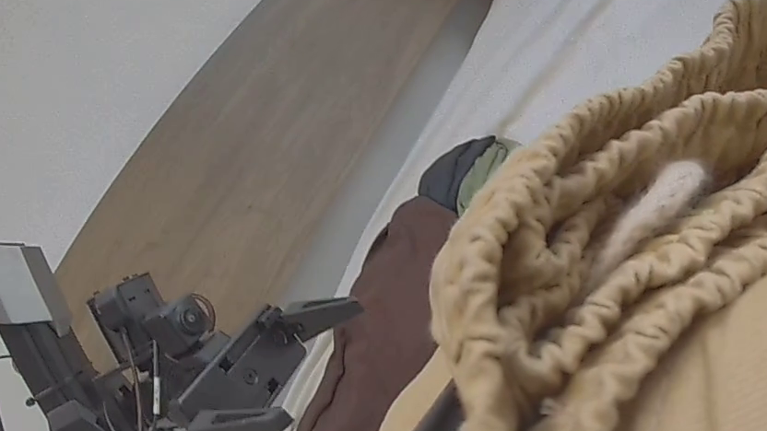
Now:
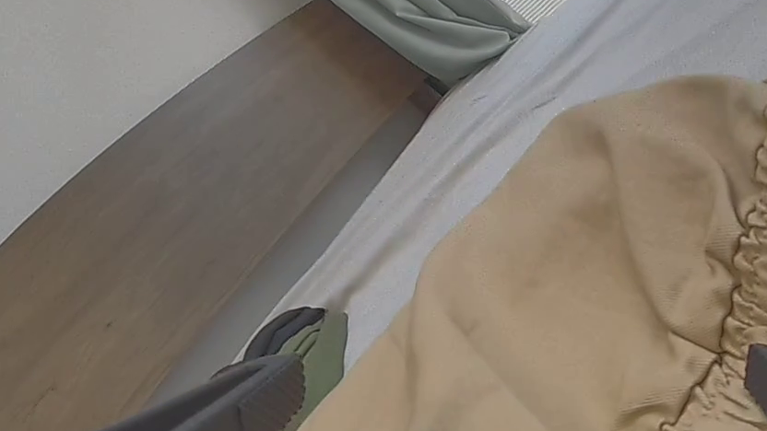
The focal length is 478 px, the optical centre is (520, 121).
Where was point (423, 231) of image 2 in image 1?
[571, 63]
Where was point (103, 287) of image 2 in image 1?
[239, 175]
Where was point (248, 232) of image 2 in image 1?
[358, 107]
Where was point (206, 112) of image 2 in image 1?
[299, 6]
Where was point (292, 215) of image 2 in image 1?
[393, 89]
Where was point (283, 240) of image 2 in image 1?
[389, 111]
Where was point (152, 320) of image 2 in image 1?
[288, 197]
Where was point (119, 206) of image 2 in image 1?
[238, 102]
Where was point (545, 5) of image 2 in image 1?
out of view
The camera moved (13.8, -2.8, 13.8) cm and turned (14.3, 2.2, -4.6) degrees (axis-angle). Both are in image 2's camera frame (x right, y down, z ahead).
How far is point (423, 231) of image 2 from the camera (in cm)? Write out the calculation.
Same point in image 1: (571, 63)
Lens distortion: small
With the camera's turn undone = (571, 63) rotated by (-14.3, -2.2, 4.6) degrees = (552, 186)
Parallax in x = 552 - 423 = 129 px
Pixels from centre = 552 - 520 = 32 px
Depth = (focal length · move right - pixels from centre · move ahead) / parallax = (478 · 13.8 - 32 · 13.8) / 129 = (6596.4 - 441.6) / 129 = 6154.8 / 129 = 47.7 cm
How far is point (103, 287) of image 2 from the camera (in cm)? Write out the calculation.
Same point in image 1: (239, 175)
Lens distortion: too large to triangulate
Depth ≈ 65.8 cm
